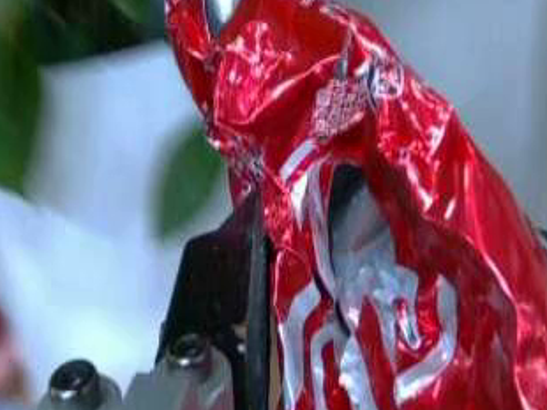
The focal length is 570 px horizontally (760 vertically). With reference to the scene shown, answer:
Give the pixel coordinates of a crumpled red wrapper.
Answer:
(385, 310)

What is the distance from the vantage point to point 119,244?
0.633 m

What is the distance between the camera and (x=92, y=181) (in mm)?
597

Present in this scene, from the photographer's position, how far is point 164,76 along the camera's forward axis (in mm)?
583

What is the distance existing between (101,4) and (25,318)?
36.3 cm

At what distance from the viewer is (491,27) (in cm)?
78.3

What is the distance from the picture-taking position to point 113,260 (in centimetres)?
63.9

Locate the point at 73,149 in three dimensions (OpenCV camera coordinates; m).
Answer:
(-0.194, -0.040, 0.566)

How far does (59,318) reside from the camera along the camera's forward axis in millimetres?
698

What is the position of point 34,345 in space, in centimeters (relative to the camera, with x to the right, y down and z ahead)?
(-30.9, 13.7, 75.0)

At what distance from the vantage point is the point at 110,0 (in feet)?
1.694

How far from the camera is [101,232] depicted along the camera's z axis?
62.3cm
